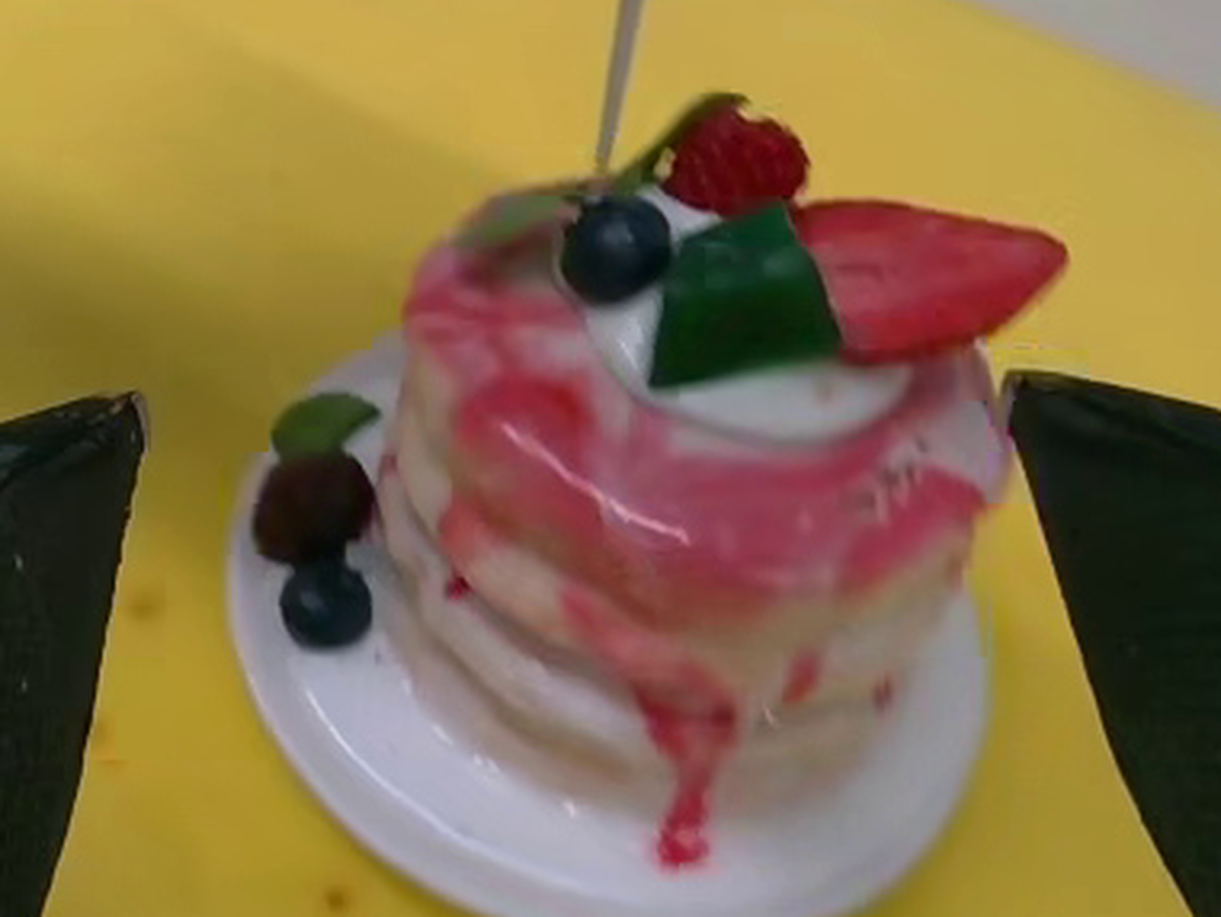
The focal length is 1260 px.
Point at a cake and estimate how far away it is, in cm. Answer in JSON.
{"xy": [700, 456], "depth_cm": 15.0}
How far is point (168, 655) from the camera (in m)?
0.196
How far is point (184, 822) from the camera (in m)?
0.176
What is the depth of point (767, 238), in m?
0.152
